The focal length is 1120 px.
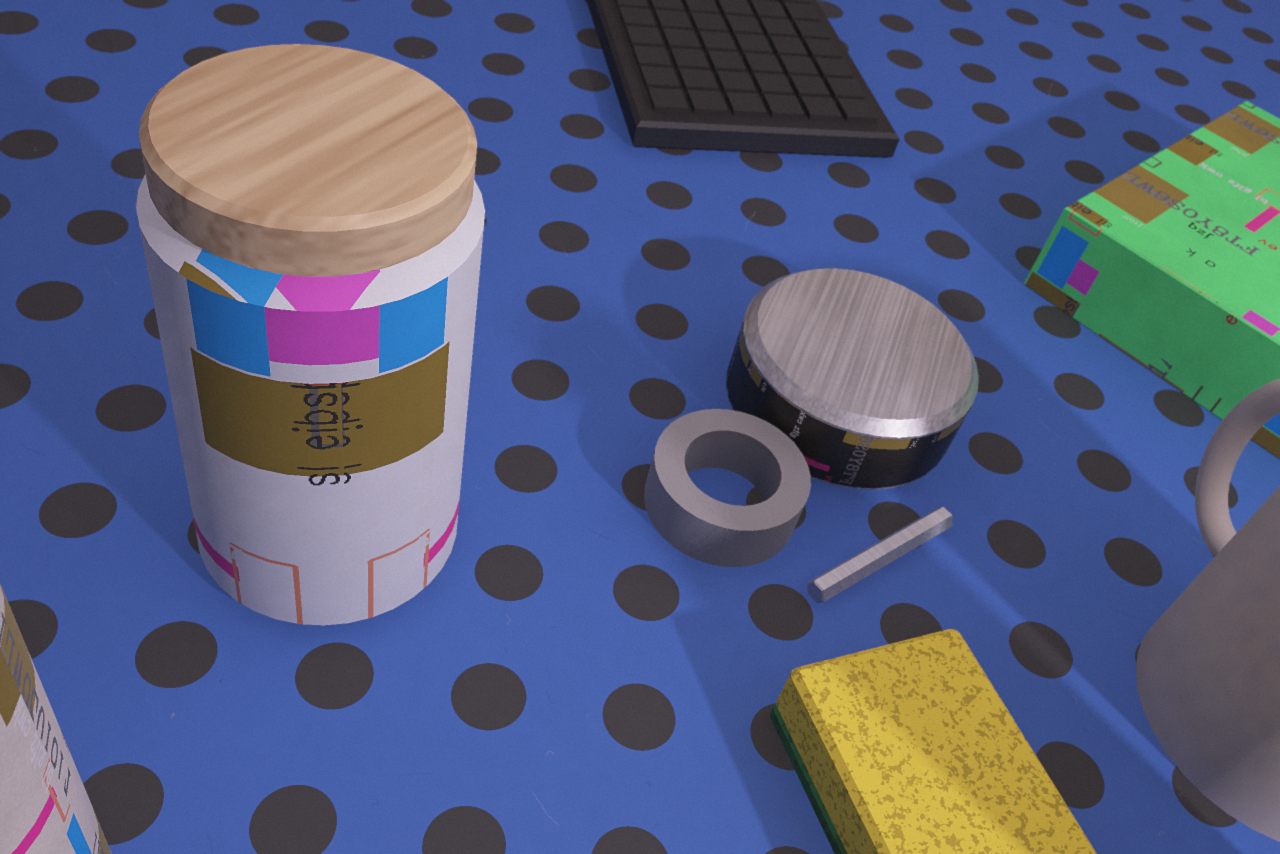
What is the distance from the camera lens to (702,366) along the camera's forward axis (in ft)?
1.37

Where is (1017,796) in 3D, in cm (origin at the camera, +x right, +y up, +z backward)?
(9.7, -9.5, -28.8)

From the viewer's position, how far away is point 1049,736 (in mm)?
333

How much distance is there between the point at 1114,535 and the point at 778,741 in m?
0.16

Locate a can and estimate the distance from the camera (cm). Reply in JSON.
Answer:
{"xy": [853, 375], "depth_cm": 37.5}

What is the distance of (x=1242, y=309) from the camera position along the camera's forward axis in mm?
431

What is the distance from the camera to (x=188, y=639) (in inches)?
12.04

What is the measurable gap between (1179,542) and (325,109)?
323 millimetres

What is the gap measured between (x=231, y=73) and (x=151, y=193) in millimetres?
35

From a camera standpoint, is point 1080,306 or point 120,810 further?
point 1080,306

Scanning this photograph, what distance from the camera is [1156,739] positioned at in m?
0.34

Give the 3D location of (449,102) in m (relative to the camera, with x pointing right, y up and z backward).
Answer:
(-0.043, 0.073, -0.252)

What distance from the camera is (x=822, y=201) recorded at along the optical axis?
1.666 ft

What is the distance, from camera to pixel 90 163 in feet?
1.43

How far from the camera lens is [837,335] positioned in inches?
15.29

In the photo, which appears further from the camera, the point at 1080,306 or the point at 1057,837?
the point at 1080,306

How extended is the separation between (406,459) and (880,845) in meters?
0.15

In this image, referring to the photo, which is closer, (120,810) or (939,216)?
(120,810)

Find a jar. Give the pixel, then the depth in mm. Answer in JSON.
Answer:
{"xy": [315, 319], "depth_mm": 229}
